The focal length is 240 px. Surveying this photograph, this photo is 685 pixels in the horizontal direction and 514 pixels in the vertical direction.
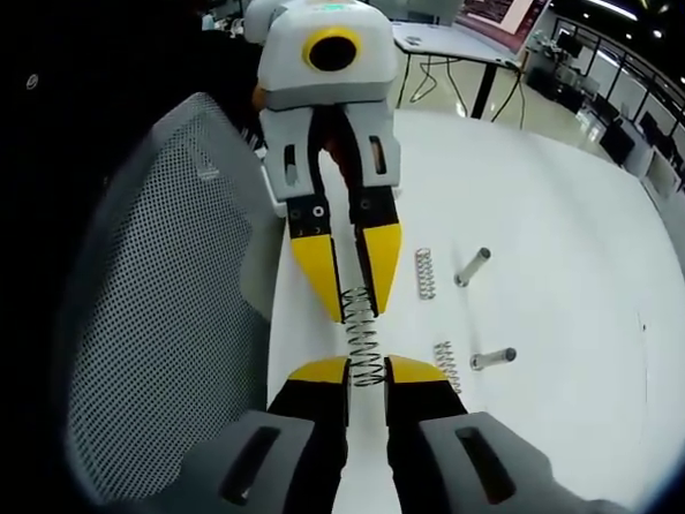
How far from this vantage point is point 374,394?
0.18m

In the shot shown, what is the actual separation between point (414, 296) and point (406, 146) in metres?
0.24

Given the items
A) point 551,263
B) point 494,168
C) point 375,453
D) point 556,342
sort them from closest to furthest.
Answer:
point 375,453 → point 556,342 → point 551,263 → point 494,168

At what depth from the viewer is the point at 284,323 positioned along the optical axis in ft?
0.72

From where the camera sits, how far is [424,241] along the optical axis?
257 millimetres

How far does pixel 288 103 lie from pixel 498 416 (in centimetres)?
29.6

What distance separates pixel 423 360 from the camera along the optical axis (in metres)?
0.20

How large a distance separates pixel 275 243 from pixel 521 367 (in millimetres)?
304

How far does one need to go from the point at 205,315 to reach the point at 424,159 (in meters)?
0.34

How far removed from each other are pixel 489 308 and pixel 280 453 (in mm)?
236

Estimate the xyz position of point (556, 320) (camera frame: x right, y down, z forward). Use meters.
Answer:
(0.245, 0.077, 0.194)

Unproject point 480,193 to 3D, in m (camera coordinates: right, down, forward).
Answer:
(0.190, -0.089, 0.292)

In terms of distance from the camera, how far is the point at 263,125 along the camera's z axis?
0.12 metres

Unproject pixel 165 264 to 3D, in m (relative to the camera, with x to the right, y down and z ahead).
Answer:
(-0.138, 0.007, 0.154)

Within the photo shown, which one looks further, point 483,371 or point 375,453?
point 483,371

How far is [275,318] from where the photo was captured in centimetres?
22.4

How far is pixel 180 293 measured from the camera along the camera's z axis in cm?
16.4

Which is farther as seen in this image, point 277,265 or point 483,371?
point 277,265

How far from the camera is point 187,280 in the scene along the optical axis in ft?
0.56

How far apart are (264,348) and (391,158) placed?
0.22 m

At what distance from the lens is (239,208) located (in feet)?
0.76

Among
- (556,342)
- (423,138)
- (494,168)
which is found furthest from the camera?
(423,138)
